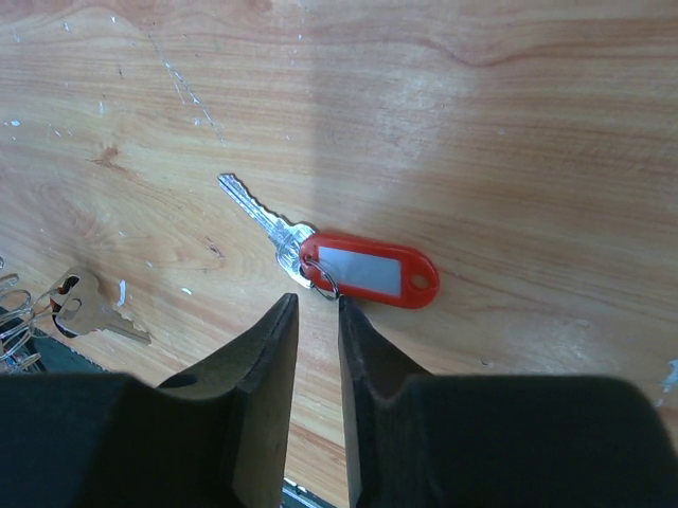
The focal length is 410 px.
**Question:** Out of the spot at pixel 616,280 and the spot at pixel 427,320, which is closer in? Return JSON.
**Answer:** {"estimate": "spot at pixel 616,280"}

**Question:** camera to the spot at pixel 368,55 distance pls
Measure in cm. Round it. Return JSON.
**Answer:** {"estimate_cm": 10}

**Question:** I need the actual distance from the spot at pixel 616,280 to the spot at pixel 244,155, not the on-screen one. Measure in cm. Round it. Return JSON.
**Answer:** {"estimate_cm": 11}

